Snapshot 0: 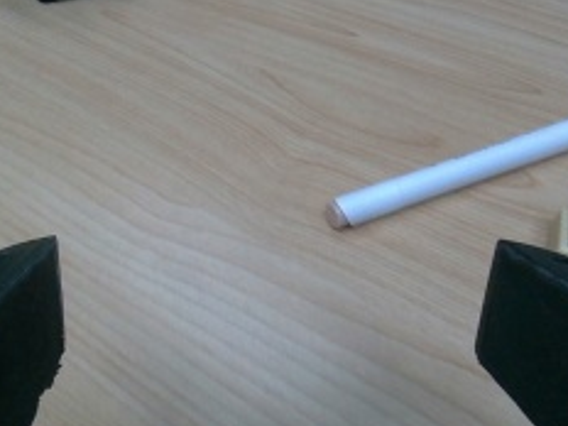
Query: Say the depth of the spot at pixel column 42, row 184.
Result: 0.222 m
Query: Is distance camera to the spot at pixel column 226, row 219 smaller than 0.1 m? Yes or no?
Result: no
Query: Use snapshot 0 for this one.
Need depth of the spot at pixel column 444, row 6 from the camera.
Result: 0.332 m
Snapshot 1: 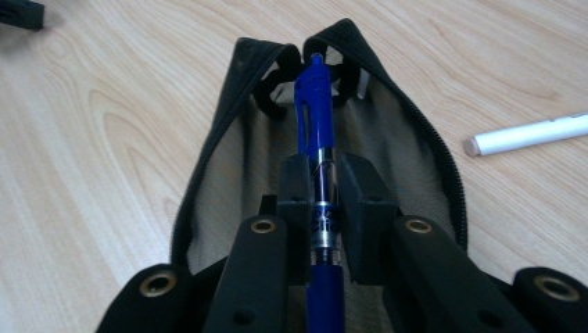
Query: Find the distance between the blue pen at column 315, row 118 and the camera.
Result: 0.119 m
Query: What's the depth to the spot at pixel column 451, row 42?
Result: 0.213 m
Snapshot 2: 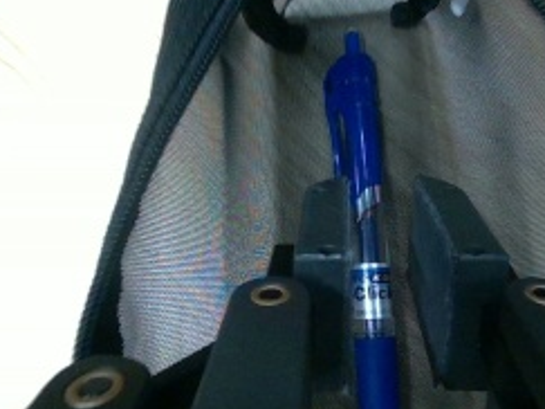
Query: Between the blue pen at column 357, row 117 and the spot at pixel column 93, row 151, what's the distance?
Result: 0.091 m
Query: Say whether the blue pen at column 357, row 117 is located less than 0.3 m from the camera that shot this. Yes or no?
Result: yes
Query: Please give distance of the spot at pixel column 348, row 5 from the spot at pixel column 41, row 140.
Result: 0.114 m
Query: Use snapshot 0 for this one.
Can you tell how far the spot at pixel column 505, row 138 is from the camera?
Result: 0.254 m
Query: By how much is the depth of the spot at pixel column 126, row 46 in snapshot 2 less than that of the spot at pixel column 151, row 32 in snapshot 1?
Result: 0.072 m
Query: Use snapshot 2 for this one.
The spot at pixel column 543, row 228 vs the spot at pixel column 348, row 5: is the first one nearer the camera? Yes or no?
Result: yes
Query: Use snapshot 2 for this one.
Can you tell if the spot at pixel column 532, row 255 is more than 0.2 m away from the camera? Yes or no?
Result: no
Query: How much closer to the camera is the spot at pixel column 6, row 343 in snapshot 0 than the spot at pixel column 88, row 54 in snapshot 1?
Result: 0.177 m
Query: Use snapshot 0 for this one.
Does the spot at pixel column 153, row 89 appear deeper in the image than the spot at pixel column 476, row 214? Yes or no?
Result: yes
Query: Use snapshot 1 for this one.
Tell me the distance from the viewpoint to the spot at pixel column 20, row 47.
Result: 0.259 m
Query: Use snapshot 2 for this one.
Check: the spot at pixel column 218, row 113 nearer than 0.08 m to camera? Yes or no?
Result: no
